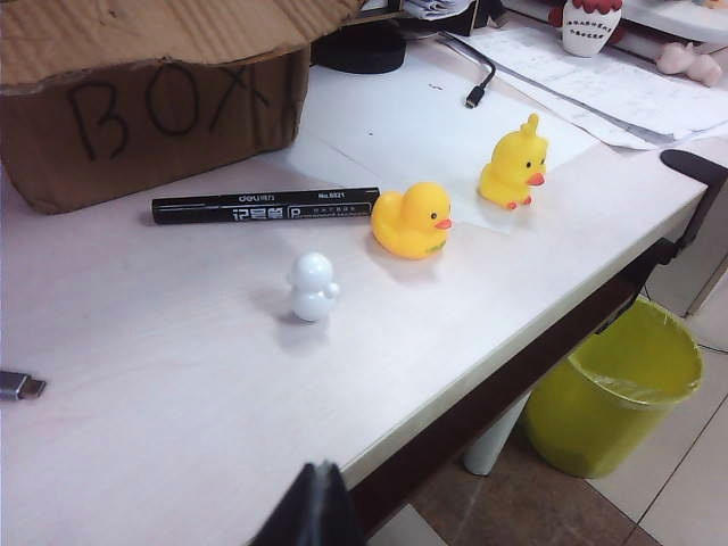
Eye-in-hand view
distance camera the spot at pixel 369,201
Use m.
That's 0.331 m.
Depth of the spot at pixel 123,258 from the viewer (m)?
That's 0.288 m.
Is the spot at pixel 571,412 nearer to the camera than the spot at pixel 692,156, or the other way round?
That's the spot at pixel 692,156.
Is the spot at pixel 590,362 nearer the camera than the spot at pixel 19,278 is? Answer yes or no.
no
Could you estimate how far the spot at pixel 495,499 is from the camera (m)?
Roughly 0.909 m.
